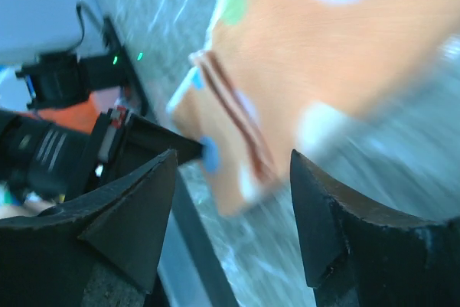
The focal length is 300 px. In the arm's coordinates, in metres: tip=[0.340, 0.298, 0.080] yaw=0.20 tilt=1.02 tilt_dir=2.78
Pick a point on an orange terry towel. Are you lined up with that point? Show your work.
Orange terry towel: at (324, 25)
Going straight down, the gripper lands at: (312, 130)
Gap right in the image ≈ 0.002 m
Gap up in the image ≈ 0.061 m
Image right, in the arm's axes = (cos(yaw), sin(yaw)) = (cos(0.20), sin(0.20)) = (0.980, 0.199)
Image up, in the arm's axes = (-sin(yaw), cos(yaw)) = (-0.199, 0.980)
Move = gap right × image right + gap up × image up = 0.002 × (0.980, 0.199) + 0.061 × (-0.199, 0.980) = (-0.010, 0.060) m
Goal = tip + move = (0.340, 0.298) + (-0.010, 0.060) = (0.330, 0.358) m
Length of the move = √((-0.010)² + 0.060²) = 0.061 m
Lined up (within 0.02 m)? 0.061 ≥ 0.02, so no
